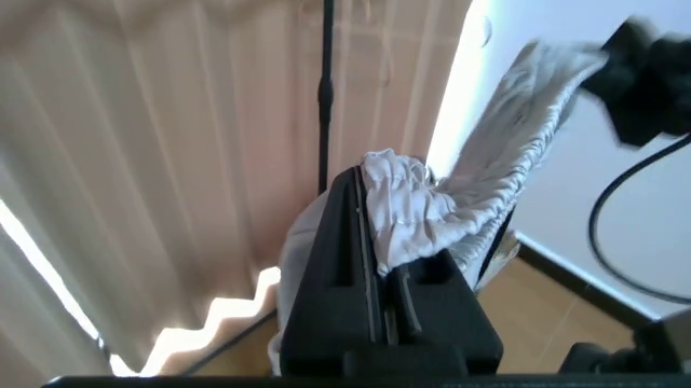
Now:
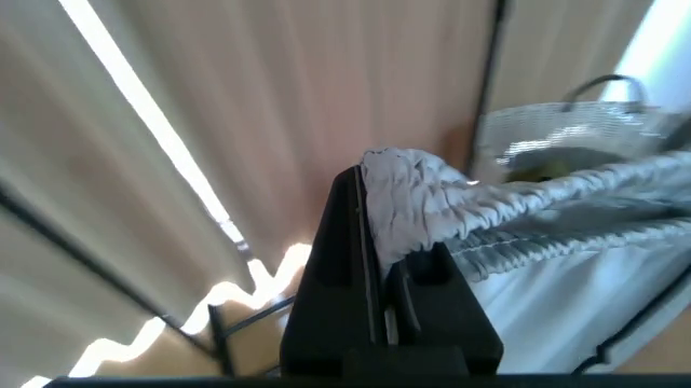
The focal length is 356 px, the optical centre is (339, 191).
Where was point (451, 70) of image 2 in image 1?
[300, 156]
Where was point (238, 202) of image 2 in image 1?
[97, 292]
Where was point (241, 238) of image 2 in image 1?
[97, 335]
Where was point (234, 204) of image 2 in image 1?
[94, 295]
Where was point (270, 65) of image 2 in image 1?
[134, 158]
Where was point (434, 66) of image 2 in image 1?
[285, 153]
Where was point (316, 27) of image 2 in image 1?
[179, 126]
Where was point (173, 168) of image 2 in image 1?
[19, 264]
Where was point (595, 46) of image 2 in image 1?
[405, 135]
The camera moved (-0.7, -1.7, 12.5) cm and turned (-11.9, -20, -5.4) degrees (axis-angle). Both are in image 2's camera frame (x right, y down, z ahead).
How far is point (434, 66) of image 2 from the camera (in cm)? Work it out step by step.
Same point in image 1: (285, 153)
Lens distortion: small
Without the rotation = (285, 153) rotated by (11.9, 20, 5.4) degrees = (419, 75)
Shift in x = 419 − 434 = -15 px
Pixels from centre = 419 − 339 = 80 px
Depth = (focal length × move right − pixels from centre × move ahead) / shift = (356 × (-0.7) − 80 × 12.5) / (-15) = (-249.2 − 1000) / (-15) = -1249.2 / (-15) = 83.3 cm
